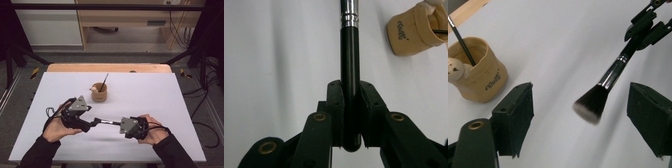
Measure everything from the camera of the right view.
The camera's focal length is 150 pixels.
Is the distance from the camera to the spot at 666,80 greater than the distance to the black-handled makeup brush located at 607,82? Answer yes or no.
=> Yes
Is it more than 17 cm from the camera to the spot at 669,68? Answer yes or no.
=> Yes
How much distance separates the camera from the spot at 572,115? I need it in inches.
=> Approximately 9.7 in.
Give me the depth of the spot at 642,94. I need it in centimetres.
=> 8.6 cm or so.
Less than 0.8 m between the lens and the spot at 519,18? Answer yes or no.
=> Yes
